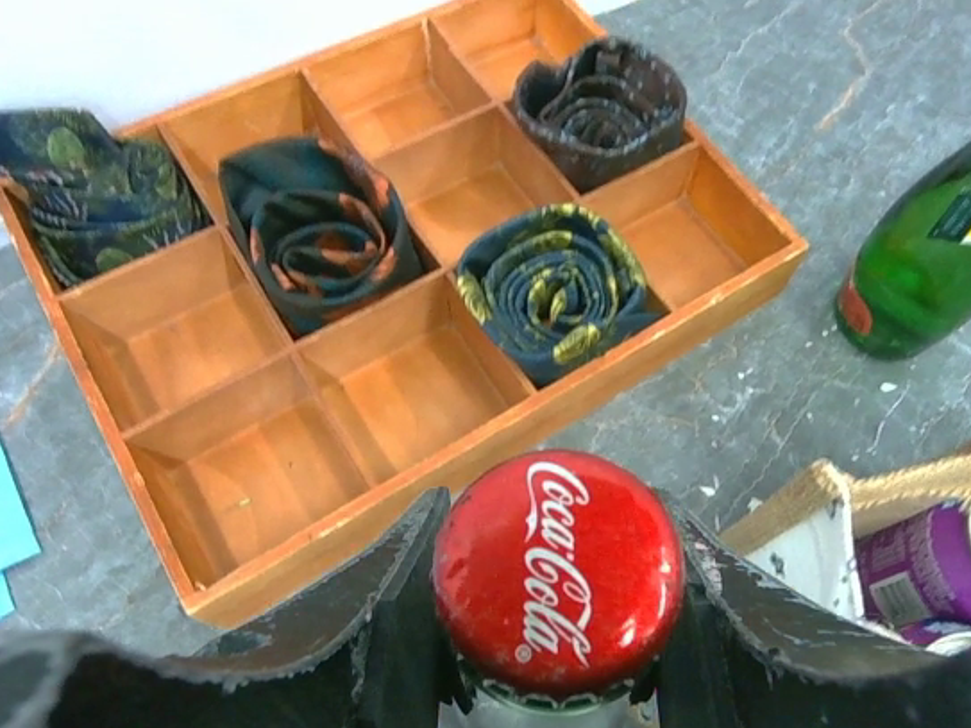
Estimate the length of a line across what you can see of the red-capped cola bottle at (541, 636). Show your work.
Actual span ≈ 2.4 cm
Opposite edges: (451, 636), (666, 636)
Span in the image = 666 − 451 = 215 px
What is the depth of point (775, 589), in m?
0.097
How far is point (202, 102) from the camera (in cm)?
38.7
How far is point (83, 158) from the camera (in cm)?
34.4
